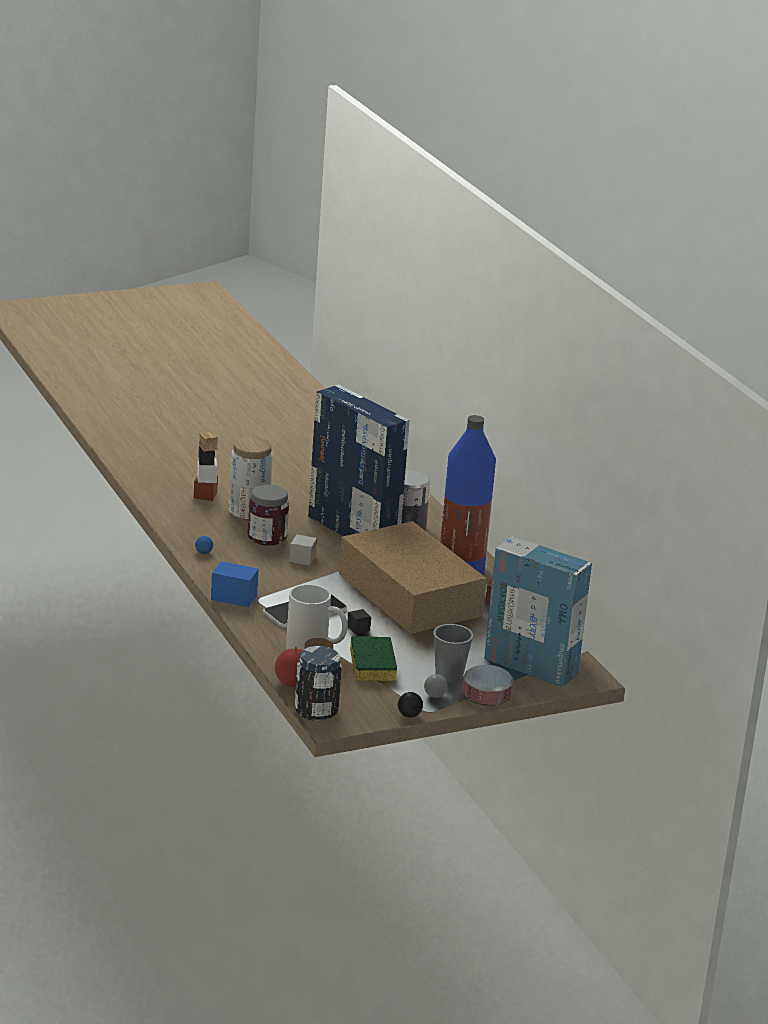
Camera distance of the jar located at column 318, row 683 (feet)? Just the number.
12.9
Camera distance of the ball located at column 204, row 544 (feet)? Just the number.
14.6
Camera distance of the box located at column 412, row 577 (feet)? Just the number.
14.0
